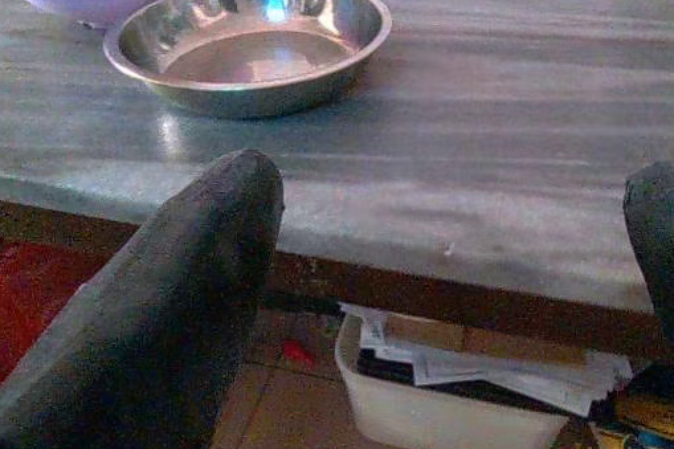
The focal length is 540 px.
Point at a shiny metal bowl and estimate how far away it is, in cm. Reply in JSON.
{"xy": [240, 48], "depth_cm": 31.3}
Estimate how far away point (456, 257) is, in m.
0.197
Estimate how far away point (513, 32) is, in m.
0.362
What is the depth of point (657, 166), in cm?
9.5
